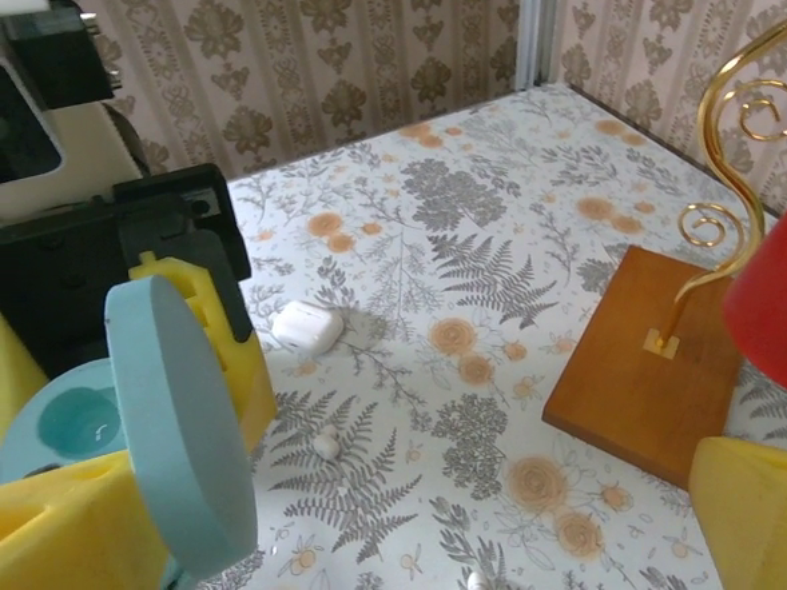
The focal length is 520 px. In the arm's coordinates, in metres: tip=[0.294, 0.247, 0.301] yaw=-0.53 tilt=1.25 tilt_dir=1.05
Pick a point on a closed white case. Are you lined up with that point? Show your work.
Closed white case: at (305, 327)
Spot straight below the gripper: below the image
Error right in the image ≈ -0.119 m
Error up in the image ≈ 0.257 m
Image right, in the arm's axes = (cos(yaw), sin(yaw)) = (cos(-0.53), sin(-0.53)) = (0.863, -0.506)
Image up, in the arm's axes = (-sin(yaw), cos(yaw)) = (0.506, 0.863)
Move = error right × image right + error up × image up = -0.119 × (0.863, -0.506) + 0.257 × (0.506, 0.863) = (0.027, 0.282) m
Target = tip + move = (0.294, 0.247) + (0.027, 0.282) = (0.321, 0.529) m
Length of the move = √(0.027² + 0.282²) = 0.283 m
Lined up (within 0.02 m)? 0.283 ≥ 0.02, so no
